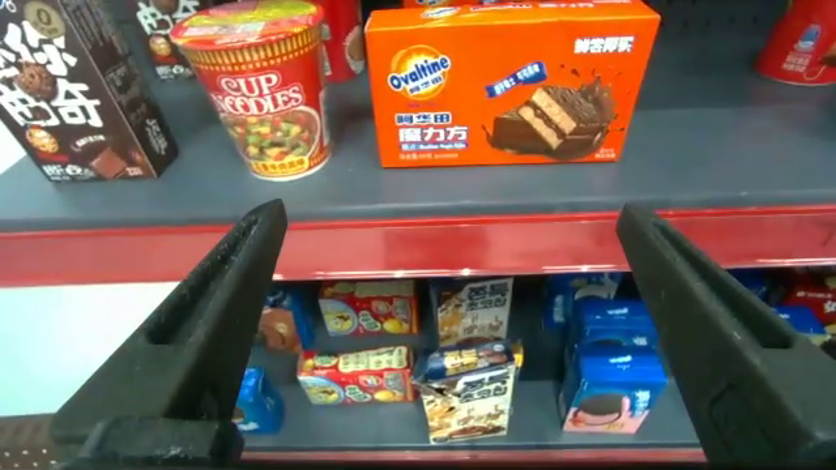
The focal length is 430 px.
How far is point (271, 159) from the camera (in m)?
0.306
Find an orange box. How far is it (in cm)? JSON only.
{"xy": [508, 80], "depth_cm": 27.5}
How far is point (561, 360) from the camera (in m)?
0.642
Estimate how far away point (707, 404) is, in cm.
8.4
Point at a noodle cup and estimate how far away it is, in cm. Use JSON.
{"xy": [251, 85], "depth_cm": 26.3}
